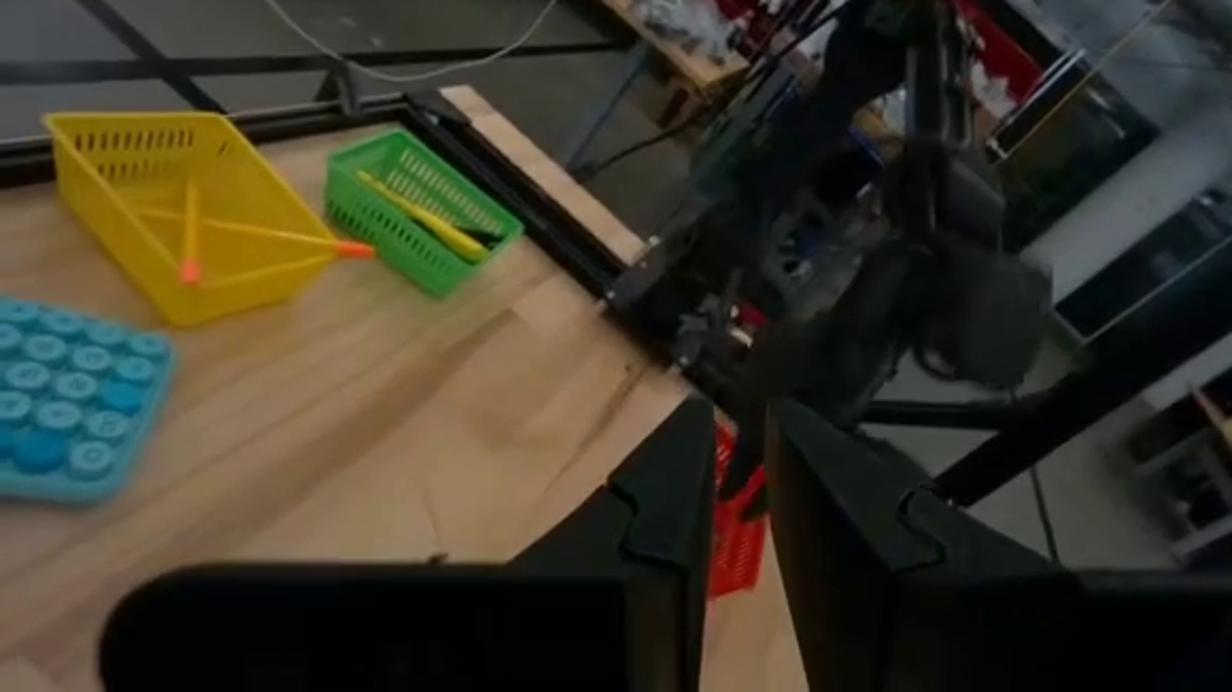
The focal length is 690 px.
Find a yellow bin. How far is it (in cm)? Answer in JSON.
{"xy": [134, 158], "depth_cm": 47.6}
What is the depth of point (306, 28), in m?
2.370
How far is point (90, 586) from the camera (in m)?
0.326
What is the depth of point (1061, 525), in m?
3.581
